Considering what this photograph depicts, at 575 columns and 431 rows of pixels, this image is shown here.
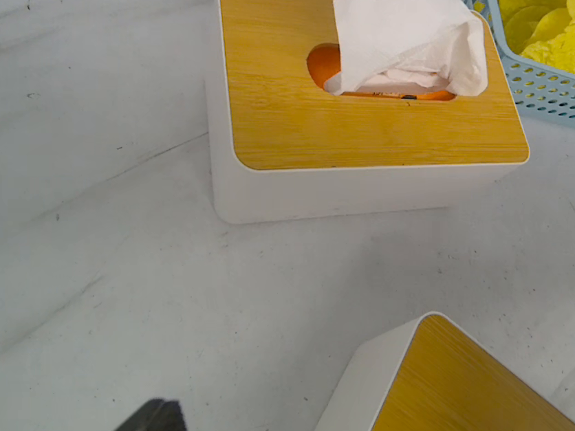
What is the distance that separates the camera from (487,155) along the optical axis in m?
0.295

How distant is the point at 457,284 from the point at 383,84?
0.589 ft

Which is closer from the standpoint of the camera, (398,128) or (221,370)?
(398,128)

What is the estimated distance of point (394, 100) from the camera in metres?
0.286

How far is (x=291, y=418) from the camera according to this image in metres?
0.309

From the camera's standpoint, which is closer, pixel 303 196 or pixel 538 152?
pixel 303 196

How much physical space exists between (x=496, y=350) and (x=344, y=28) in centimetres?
27.0

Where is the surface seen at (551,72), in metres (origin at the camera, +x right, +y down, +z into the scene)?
(0.233, -0.117, 0.362)

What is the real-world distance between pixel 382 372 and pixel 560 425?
0.350 ft

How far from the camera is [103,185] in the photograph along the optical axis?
322 mm

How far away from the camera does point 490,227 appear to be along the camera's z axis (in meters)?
0.394

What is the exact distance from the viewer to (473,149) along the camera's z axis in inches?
11.54

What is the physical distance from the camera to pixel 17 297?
0.293 m

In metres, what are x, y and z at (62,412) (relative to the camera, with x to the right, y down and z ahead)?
(-0.111, 0.093, 0.284)

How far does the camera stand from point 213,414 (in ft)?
0.986

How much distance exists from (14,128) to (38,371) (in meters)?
0.134

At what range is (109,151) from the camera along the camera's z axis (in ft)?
1.078

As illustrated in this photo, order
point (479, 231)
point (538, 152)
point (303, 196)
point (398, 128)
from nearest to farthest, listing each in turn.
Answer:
point (398, 128) → point (303, 196) → point (479, 231) → point (538, 152)

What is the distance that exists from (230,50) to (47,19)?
0.157 metres

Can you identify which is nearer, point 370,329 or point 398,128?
point 398,128

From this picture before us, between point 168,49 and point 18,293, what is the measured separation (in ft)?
0.582

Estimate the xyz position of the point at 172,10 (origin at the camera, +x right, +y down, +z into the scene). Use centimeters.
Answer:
(-8.7, -15.2, 37.3)

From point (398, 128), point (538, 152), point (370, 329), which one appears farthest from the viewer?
point (538, 152)
